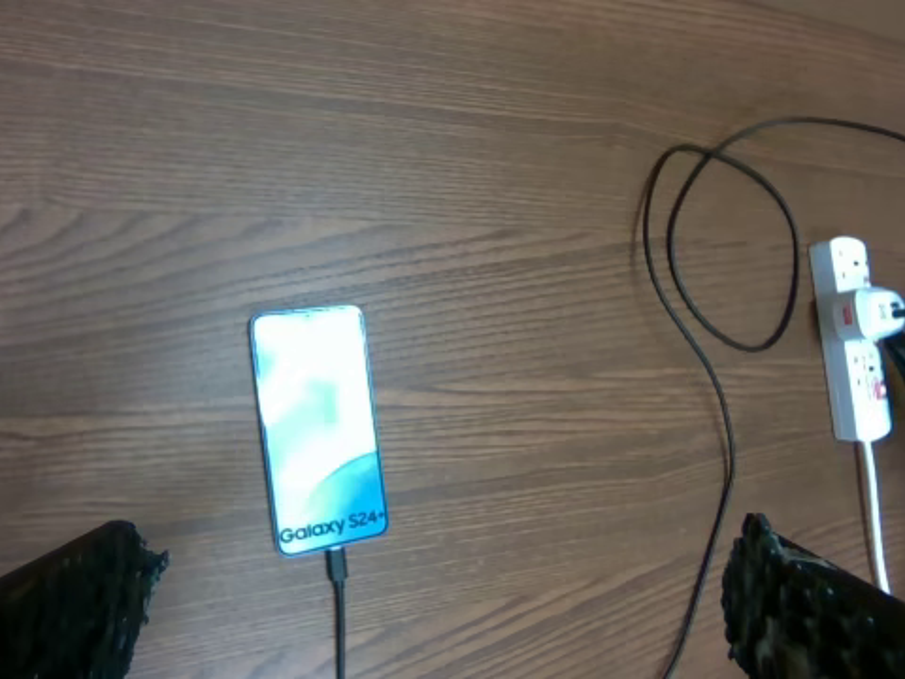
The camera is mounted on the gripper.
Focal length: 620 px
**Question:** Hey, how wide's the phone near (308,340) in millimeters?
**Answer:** 74 mm

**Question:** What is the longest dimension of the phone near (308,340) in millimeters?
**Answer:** 157 mm

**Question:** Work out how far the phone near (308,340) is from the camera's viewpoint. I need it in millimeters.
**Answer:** 408 mm

